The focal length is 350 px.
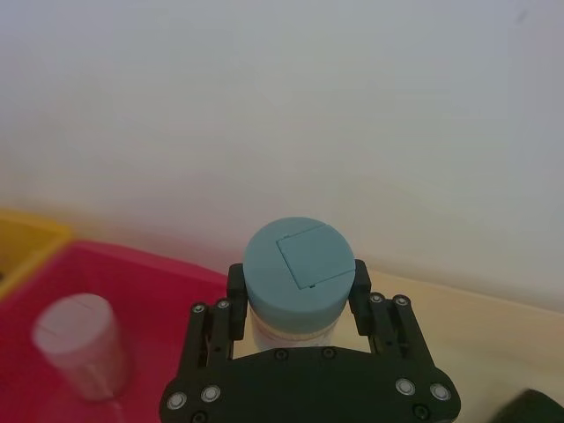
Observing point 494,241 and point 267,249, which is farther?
point 494,241

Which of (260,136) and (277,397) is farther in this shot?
(260,136)

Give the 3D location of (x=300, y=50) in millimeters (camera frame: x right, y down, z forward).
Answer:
(11, -109, 233)

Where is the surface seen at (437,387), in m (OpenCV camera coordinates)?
(0.046, 0.052, 0.102)

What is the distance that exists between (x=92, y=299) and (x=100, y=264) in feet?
0.247

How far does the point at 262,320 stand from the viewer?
0.155 meters

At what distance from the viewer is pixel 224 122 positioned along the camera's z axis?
0.283 metres

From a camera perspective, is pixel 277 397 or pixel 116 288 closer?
pixel 277 397

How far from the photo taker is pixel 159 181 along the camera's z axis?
341 mm

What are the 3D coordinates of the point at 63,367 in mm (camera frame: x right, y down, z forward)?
(-154, 109, 239)

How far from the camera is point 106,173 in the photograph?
35.1 cm

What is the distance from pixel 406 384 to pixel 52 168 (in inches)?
15.72

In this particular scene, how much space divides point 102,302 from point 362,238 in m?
0.221

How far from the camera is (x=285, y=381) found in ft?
0.343

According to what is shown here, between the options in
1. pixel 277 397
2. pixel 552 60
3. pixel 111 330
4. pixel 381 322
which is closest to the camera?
pixel 277 397

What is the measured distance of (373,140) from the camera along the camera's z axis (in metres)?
0.259

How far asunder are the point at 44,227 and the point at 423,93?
0.367 meters

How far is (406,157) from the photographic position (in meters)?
0.260

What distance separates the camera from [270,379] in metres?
0.105

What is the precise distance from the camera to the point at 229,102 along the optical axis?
27.1 centimetres

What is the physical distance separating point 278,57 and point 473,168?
16.2cm

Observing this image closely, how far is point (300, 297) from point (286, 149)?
16.2 cm

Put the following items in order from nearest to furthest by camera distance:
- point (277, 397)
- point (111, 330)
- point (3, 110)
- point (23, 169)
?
1. point (277, 397)
2. point (111, 330)
3. point (3, 110)
4. point (23, 169)
